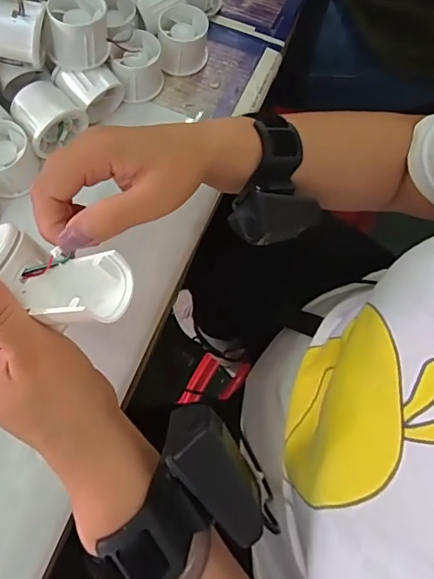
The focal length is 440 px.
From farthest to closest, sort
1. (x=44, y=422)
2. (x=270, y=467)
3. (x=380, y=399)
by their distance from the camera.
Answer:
(x=270, y=467), (x=380, y=399), (x=44, y=422)

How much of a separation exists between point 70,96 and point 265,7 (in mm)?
264

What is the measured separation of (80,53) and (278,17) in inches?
9.94

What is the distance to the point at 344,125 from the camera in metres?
0.347

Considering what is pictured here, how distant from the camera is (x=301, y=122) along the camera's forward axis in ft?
1.103

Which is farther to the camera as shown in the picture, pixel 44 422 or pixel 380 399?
pixel 380 399

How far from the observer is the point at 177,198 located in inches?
9.81

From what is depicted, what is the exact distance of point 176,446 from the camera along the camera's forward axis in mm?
262

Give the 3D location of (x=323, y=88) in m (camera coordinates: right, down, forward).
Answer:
(0.170, -0.331, 0.676)

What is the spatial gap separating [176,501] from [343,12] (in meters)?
0.662

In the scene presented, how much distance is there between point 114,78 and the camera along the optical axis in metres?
0.363

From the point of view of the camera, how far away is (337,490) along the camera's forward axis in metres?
0.271

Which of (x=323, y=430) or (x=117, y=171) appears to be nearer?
(x=117, y=171)

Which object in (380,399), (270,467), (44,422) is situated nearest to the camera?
(44,422)

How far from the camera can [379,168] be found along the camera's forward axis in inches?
14.09

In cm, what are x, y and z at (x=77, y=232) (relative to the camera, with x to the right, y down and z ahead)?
(-7.6, -3.3, 22.8)

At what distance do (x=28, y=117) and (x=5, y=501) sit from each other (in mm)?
285

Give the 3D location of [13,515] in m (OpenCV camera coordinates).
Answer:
(-0.140, 0.139, 0.332)

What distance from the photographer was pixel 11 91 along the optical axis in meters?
0.370

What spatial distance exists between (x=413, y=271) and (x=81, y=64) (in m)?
0.299

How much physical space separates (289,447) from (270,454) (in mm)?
77

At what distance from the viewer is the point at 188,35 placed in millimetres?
394
